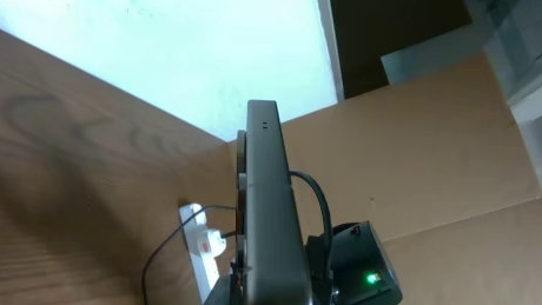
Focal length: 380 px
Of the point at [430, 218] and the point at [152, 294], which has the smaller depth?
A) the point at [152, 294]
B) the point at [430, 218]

A)

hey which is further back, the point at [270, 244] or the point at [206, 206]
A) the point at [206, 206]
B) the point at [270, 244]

A)

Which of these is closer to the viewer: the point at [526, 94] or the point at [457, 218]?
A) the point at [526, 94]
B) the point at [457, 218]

B)

